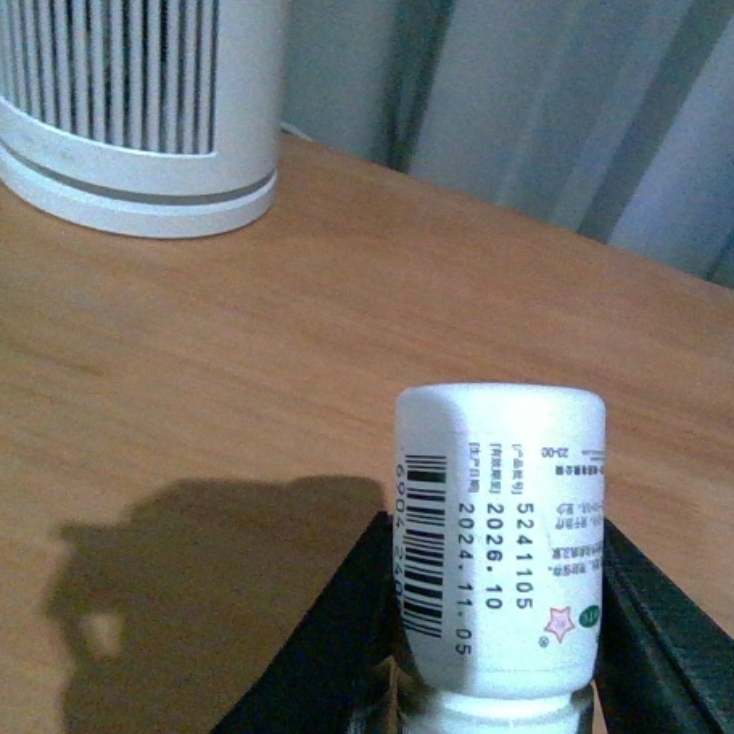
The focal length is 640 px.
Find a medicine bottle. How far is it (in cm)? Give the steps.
Position in the image: (499, 533)
Endpoints: (393, 576), (600, 580)
Apparent size = sqrt((600 - 393)^2 + (580 - 576)^2) = 207 px
Actual size ≈ 2.6 cm
Depth = focal length * actual size / apparent size = 640 * 2.6 / 207 = 8.0 cm
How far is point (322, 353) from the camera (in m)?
0.251
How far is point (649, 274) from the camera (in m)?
0.403
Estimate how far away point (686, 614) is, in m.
0.075
